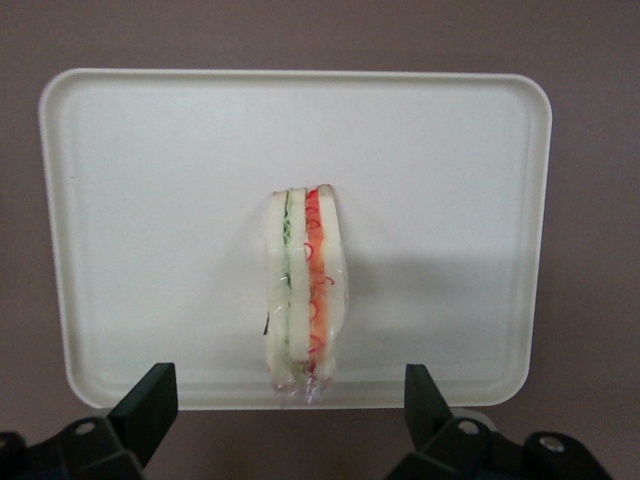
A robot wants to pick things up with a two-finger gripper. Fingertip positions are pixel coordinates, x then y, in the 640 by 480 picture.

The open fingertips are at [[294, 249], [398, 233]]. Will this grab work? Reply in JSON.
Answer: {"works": false, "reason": "finger_hits_object"}

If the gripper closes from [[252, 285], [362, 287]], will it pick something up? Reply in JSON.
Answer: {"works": true}

